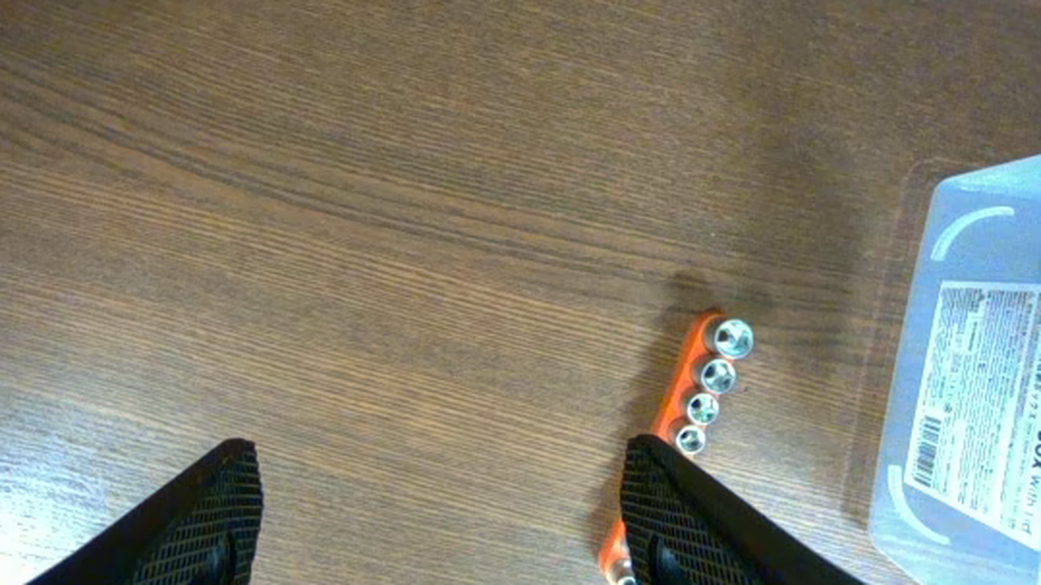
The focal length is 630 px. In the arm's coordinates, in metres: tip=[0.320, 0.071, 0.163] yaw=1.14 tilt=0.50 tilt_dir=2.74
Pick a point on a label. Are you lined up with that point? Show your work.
Label: at (982, 466)
Where the gripper would land: (447, 343)
Offset right in the image ≈ 0.170 m
Offset up in the image ≈ -0.029 m
Image right, in the arm's axes = (cos(yaw), sin(yaw)) = (cos(1.14), sin(1.14)) = (0.418, 0.909)
Image up, in the arm's axes = (-sin(yaw), cos(yaw)) = (-0.909, 0.418)
Move = offset right * image right + offset up * image up = 0.170 * (0.418, 0.909) + (-0.029) * (-0.909, 0.418) = (0.097, 0.142) m
Target = tip + move = (0.320, 0.071) + (0.097, 0.142) = (0.417, 0.213) m
Distance to move = sqrt(0.097^2 + 0.142^2) = 0.172 m
Lined up (within 0.02 m)? 0.172 >= 0.02, so no
